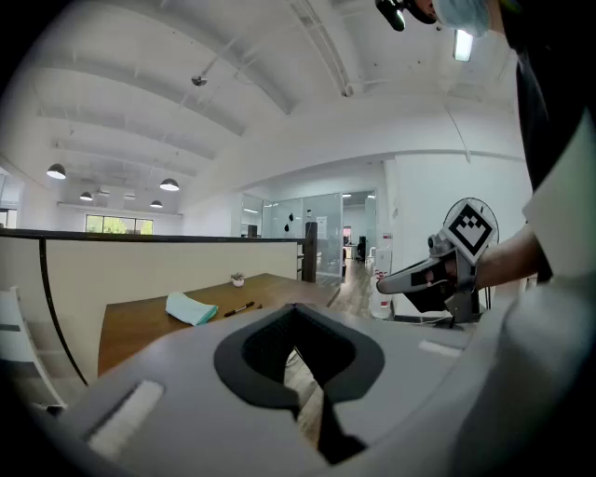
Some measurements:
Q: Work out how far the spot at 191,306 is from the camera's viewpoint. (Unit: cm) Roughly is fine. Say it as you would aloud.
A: Forty centimetres
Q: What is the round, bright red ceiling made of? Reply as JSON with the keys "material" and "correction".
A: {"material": null, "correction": "The ceiling is white, not bright red, and its material can't be confirmed from the photo."}
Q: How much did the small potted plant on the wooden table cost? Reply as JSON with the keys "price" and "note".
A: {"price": null, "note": "The photo doesn't show what the plant cost, so I can't tell."}
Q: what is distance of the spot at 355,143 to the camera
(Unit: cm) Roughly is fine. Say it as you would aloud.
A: One hundred seventy-eight centimetres
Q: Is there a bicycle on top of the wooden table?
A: No, there isn't.
